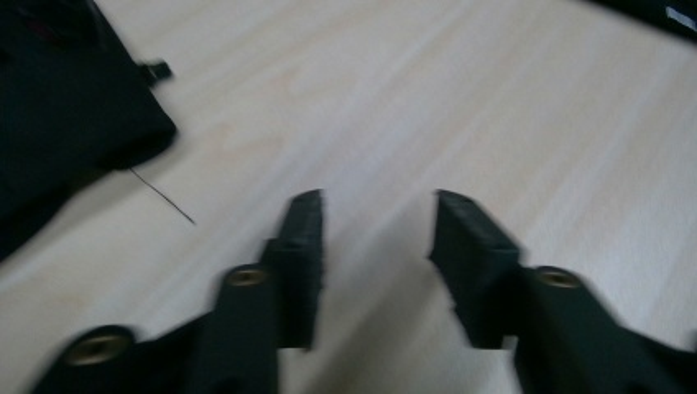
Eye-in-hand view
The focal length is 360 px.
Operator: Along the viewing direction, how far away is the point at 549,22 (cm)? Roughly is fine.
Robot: I'd estimate 17 centimetres.
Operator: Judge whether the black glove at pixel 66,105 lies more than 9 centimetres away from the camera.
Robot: yes
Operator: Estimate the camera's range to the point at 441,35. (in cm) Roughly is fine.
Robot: Approximately 16 centimetres.
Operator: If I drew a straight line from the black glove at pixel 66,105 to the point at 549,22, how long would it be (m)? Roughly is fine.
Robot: They're about 0.20 metres apart.
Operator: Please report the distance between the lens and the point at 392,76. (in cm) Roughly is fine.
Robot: Roughly 15 centimetres from the viewpoint.
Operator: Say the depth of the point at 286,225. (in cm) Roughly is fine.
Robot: Close to 8 centimetres.
